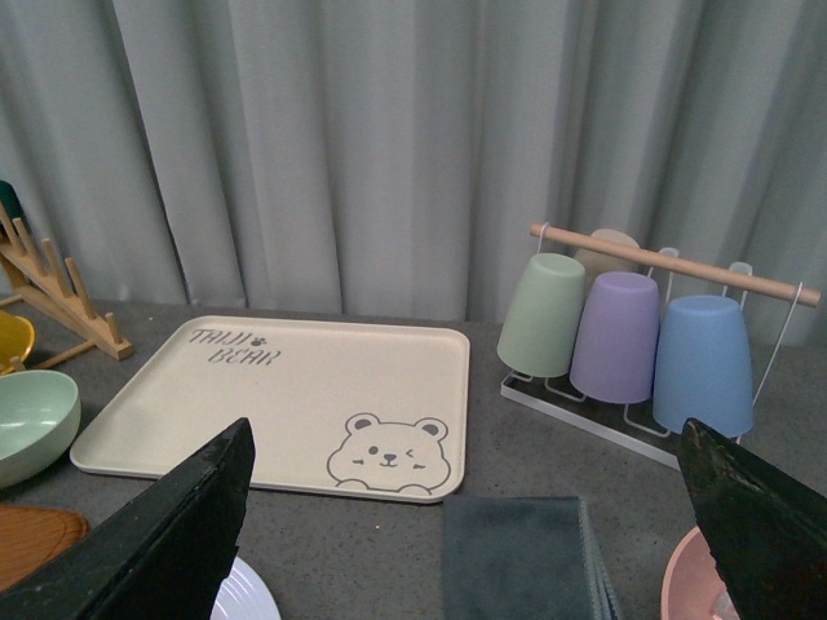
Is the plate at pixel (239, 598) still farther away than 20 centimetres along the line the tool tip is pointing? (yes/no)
no
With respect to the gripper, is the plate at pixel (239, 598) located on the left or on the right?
left
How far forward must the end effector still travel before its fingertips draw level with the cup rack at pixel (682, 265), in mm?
around 345 millimetres
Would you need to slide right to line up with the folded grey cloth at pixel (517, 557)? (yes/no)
yes
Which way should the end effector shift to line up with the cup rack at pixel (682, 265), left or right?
right
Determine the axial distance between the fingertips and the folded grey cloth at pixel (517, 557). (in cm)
around 16.7 centimetres
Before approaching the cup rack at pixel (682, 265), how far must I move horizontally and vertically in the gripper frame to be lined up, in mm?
right 231 millimetres / down 120 millimetres
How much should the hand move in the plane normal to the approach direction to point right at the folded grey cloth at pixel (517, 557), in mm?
right 69 millimetres / down 280 millimetres
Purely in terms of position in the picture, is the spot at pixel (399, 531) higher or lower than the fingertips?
lower
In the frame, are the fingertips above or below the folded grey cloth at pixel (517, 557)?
above
